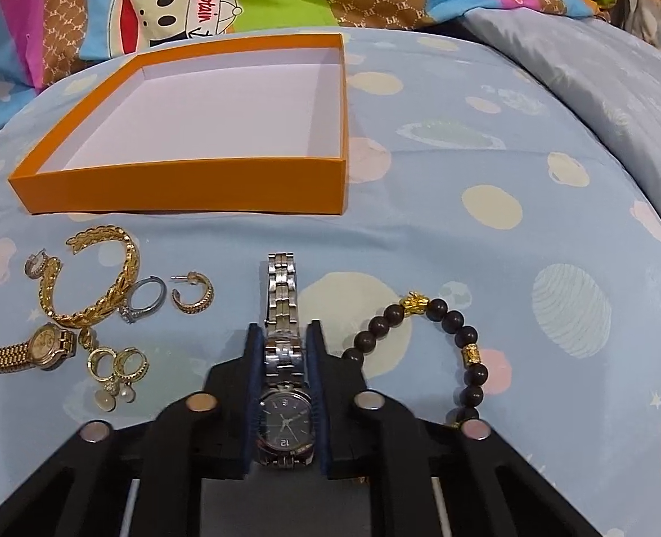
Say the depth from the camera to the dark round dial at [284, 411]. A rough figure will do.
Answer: 10 cm.
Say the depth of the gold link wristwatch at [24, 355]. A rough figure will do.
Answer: 11 cm.
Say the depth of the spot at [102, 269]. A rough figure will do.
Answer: 15 cm.
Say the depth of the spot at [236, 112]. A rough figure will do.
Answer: 23 cm.
